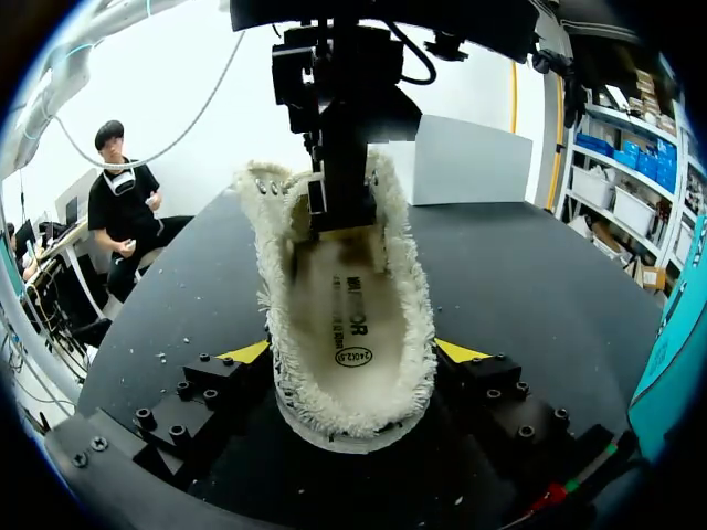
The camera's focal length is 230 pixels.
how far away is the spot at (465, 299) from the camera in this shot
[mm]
161 mm
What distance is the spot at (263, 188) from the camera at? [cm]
11.7 cm
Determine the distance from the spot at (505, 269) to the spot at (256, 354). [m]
0.216 m
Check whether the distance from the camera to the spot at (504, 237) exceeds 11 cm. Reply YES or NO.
YES
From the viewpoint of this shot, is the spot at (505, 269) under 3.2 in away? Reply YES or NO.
NO
